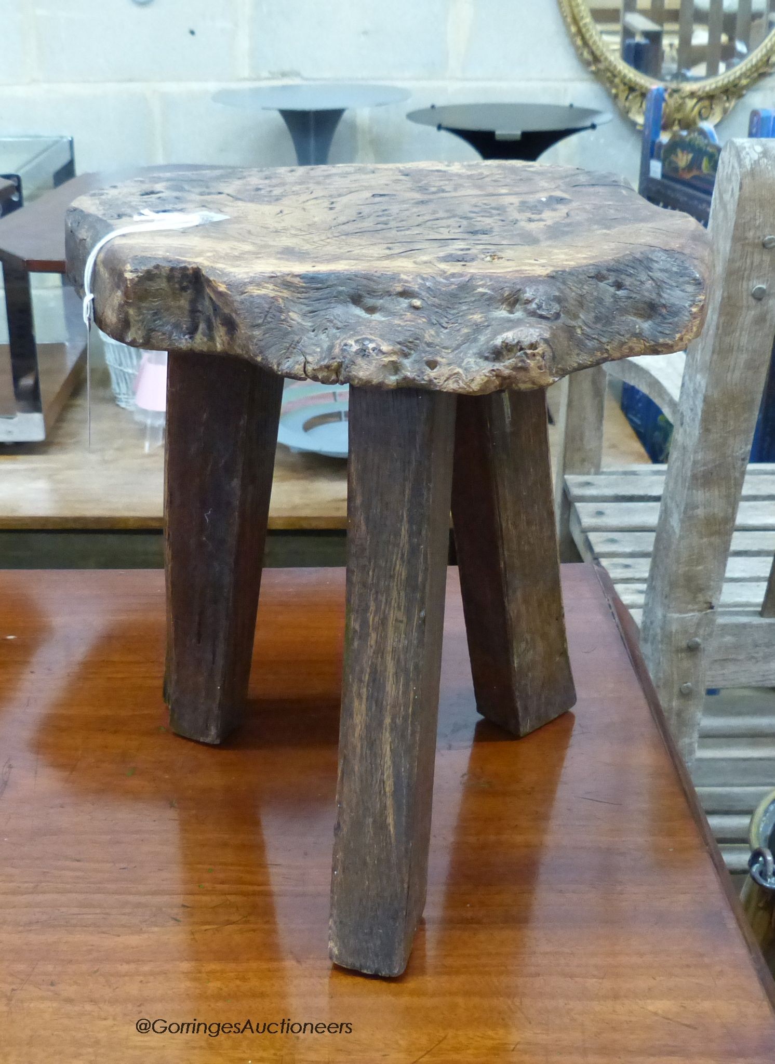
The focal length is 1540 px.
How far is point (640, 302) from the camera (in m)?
0.781
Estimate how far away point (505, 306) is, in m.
0.746
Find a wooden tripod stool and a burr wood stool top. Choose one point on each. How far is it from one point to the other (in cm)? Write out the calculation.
Wooden tripod stool: pixel (413, 456), depth ≈ 80.0 cm
Burr wood stool top: pixel (402, 274), depth ≈ 75.4 cm
Difference across the image ≈ 8.8 cm
Depth difference = 80.0 - 75.4 = 4.6 cm
Distance = √(difference across the image² + depth difference²) = √(8.8² + 4.6²) = 9.9 cm
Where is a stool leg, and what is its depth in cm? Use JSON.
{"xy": [389, 673], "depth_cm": 83.8}
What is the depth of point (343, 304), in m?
0.756
